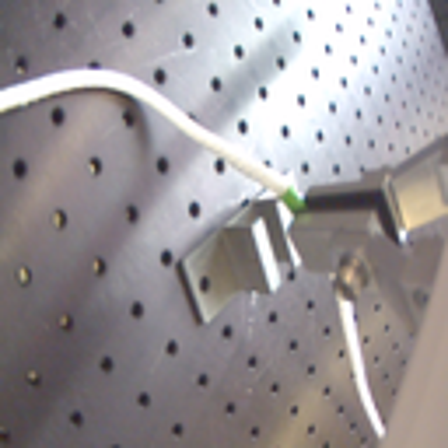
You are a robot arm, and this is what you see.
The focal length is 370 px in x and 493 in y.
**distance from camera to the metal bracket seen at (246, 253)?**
I'd estimate 184 mm.

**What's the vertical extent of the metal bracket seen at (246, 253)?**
It stands 29 mm high.

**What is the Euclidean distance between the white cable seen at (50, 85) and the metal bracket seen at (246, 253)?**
About 110 mm.

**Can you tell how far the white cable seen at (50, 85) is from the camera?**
The depth is 139 mm.

